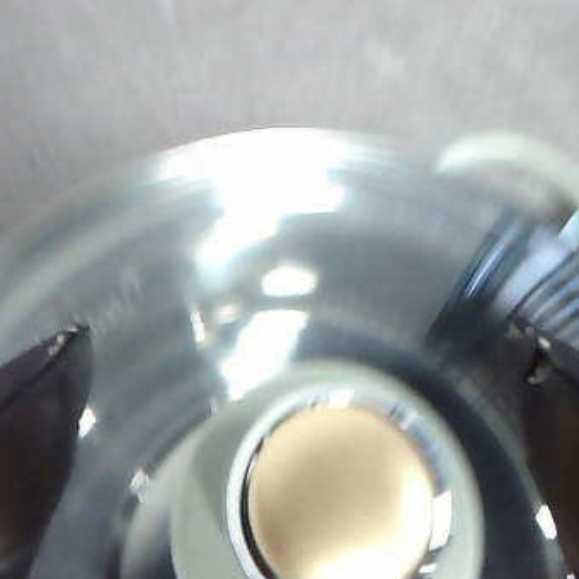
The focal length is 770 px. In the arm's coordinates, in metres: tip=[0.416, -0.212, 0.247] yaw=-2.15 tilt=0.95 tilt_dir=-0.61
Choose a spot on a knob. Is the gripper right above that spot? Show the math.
Knob: pixel (341, 493)
Spot straight below the gripper: (290, 421)
Gap right in the picture ≈ 0.011 m
Gap up in the picture ≈ -0.015 m
Picture right, in the arm's axes = (cos(yaw), sin(yaw)) = (cos(-2.15), sin(-2.15)) = (-0.547, -0.837)
Picture up, in the arm's axes = (-sin(yaw), cos(yaw)) = (0.837, -0.547)
Move = gap right × picture right + gap up × picture up = 0.011 × (-0.547, -0.837) + (-0.015) × (0.837, -0.547) = (-0.019, -0.001) m
Target = tip + move = (0.416, -0.212) + (-0.019, -0.001) = (0.397, -0.213) m
Distance to move = √((-0.019)² + (-0.001)²) = 0.019 m
Lined up (within 0.02 m)? 0.019 < 0.02, so yes
